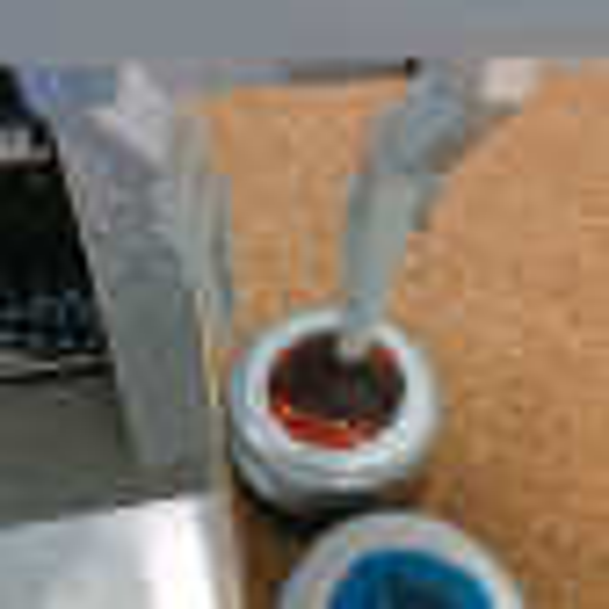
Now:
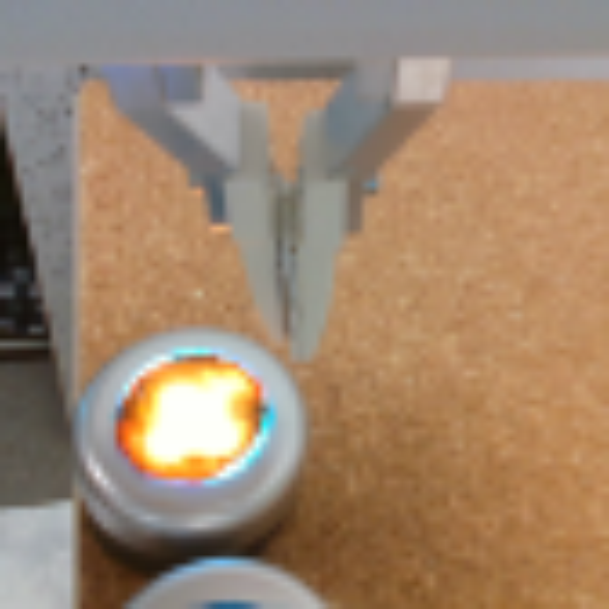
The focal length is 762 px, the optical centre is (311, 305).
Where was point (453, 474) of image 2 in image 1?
[572, 435]
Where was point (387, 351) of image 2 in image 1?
[494, 324]
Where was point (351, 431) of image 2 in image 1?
[469, 399]
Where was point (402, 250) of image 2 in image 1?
[495, 228]
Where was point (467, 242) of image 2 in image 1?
[557, 217]
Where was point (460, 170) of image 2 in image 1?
[541, 150]
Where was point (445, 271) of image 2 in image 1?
[539, 246]
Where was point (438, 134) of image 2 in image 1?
[515, 117]
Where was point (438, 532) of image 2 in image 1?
[565, 489]
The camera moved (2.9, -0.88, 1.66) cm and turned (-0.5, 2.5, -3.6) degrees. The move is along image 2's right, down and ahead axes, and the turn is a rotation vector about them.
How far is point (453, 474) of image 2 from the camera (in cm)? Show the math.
In image 1: (572, 435)
Lens distortion: small
Corrected for the turn = (572, 435) rotated by (0.5, -2.5, 3.6) degrees = (527, 441)
Parallax in x = 527 - 453 = 74 px
Pixels from centre = 527 - 311 = 216 px
Depth = (focal length × move right - pixels from centre × move ahead) / parallax = (762 × 2.9 - 216 × 1.66) / 74 = (2209.8 - 358.56) / 74 = 1851.24 / 74 = 25.0 cm
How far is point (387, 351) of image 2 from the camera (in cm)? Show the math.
In image 1: (494, 324)
Lens distortion: small
Corrected for the turn = (494, 324) rotated by (0.5, -2.5, 3.6) degrees = (458, 328)
Parallax in x = 458 - 387 = 71 px
Pixels from centre = 458 - 311 = 147 px
Depth = (focal length × move right - pixels from centre × move ahead) / parallax = (762 × 2.9 - 147 × 1.66) / 71 = (2209.8 - 244.02) / 71 = 1965.78 / 71 = 27.7 cm
